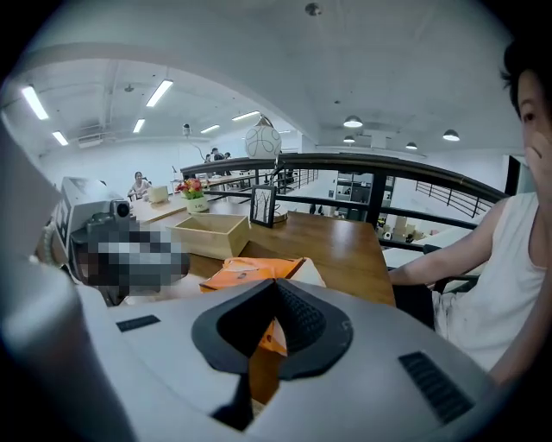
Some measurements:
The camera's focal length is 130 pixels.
How far from the camera would you say the holder near (x=206, y=232) is? (Unit: cm) Round it.
Answer: Roughly 28 cm from the viewpoint.
Which is nearest the camera out of pixel (x=341, y=130) and pixel (x=348, y=112)?
Answer: Pixel (x=348, y=112) sits closer.
Judging by depth only, is pixel (x=277, y=95) nearer to the viewer than pixel (x=393, y=172)? Answer yes or no.
Answer: No
Report the depth value at pixel (x=317, y=306). (Unit: cm) Round it.
Answer: Its depth is about 6 cm.
Who is nearer to the camera, pixel (x=253, y=120) or pixel (x=211, y=194)?
Answer: Pixel (x=211, y=194) sits closer.
distance from pixel (x=211, y=194) to pixel (x=253, y=120)? (Unit: cm) Round it.
Answer: 486 cm
